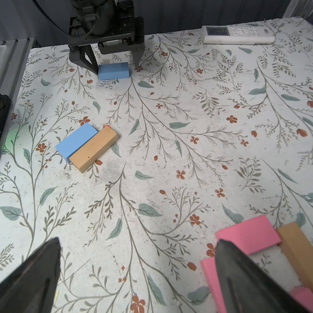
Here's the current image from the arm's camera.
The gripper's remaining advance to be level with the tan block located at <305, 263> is 5.7 cm.
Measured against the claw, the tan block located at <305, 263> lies right.
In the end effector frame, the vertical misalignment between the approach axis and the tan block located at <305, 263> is 9.6 cm down.
